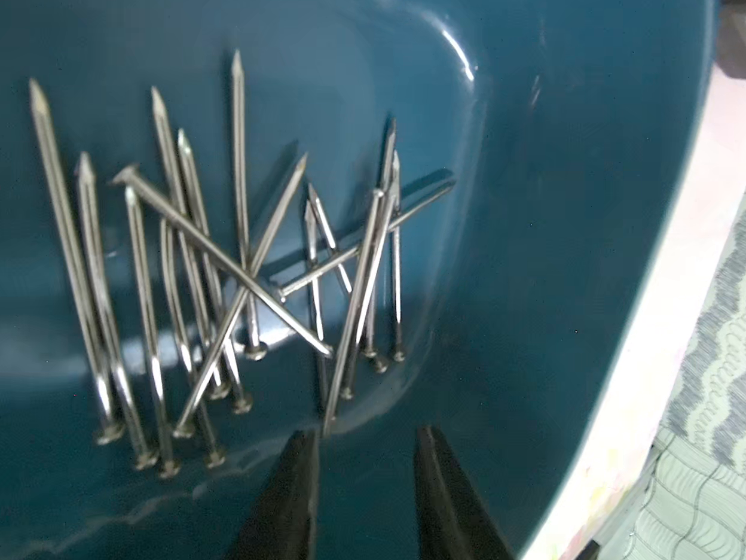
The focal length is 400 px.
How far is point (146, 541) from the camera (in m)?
0.104
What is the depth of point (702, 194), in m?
0.356
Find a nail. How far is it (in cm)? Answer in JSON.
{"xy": [109, 431], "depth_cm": 9.4}
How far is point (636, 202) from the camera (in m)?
0.109
